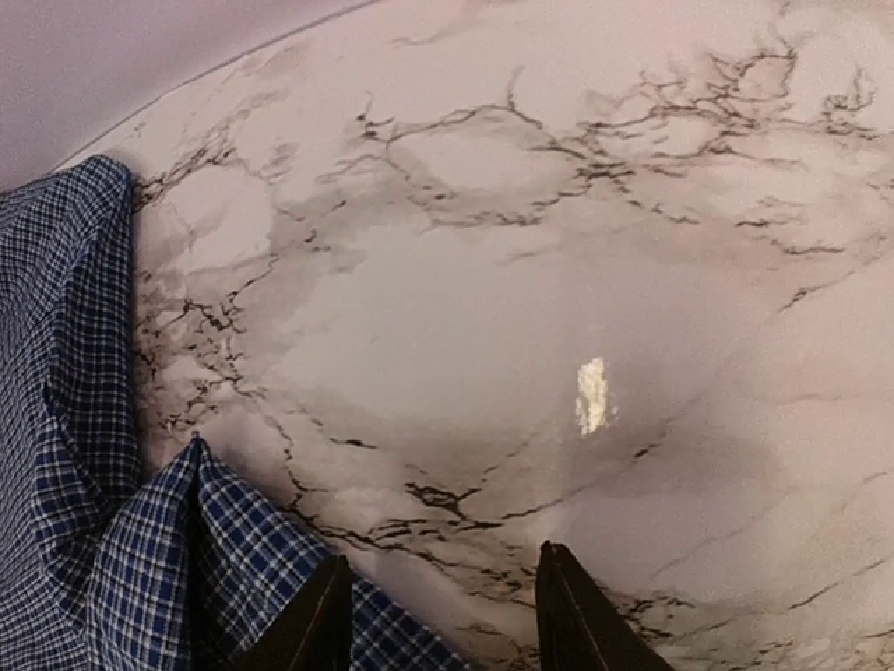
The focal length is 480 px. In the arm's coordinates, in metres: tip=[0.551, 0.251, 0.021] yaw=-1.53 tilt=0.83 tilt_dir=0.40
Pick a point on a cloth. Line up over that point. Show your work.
Cloth: at (162, 573)
Spot straight below the gripper: (457, 566)
Offset right in the image ≈ -0.071 m
Offset up in the image ≈ -0.008 m
Image right, in the arm's axes = (cos(yaw), sin(yaw)) = (cos(-1.53), sin(-1.53)) = (0.041, -0.999)
Image up, in the arm's axes = (-sin(yaw), cos(yaw)) = (0.999, 0.041)
Move = offset right · image right + offset up · image up = -0.071 · (0.041, -0.999) + (-0.008) · (0.999, 0.041) = (-0.011, 0.071) m
Target = tip + move = (0.551, 0.251) + (-0.011, 0.071) = (0.540, 0.322) m
Distance to move = √((-0.011)² + 0.071²) = 0.072 m
Lined up already (within 0.02 m)? 0.072 ≥ 0.02, so no
